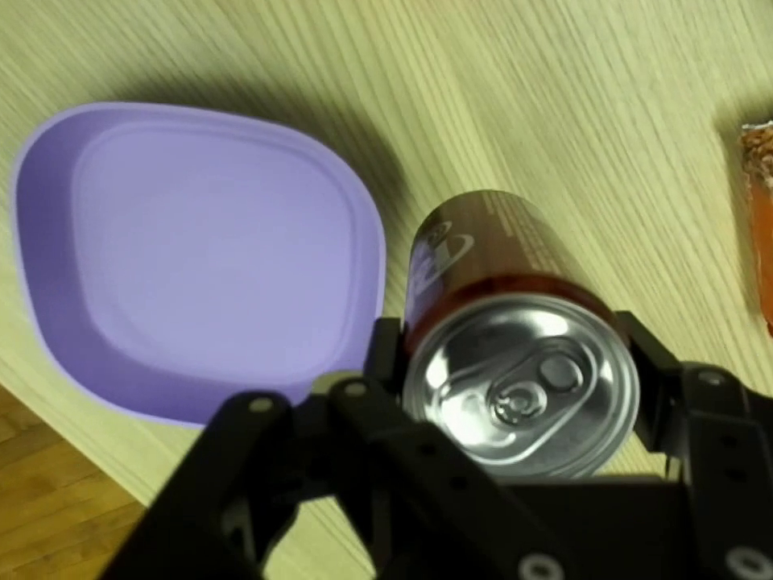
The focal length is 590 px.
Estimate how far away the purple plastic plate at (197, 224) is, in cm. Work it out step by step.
Real span ~ 18.4 cm
Opposite edges: (17, 252), (383, 280)
Span in pixels = sqrt((383 - 17)**2 + (280 - 252)**2) = 367 px
Depth = focal length * real span / span in pixels = 590 * 18.4 / 367 = 29.6 cm
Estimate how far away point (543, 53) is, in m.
0.269
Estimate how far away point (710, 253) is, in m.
0.312
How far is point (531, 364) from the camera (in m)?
0.137
